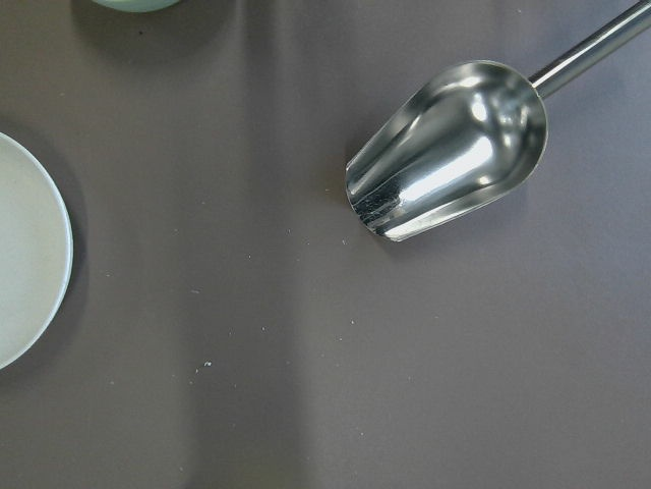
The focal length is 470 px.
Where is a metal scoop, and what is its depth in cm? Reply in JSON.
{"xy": [448, 153], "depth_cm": 34.3}
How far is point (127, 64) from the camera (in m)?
0.381
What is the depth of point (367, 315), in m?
0.369
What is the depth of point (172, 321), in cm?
37.6
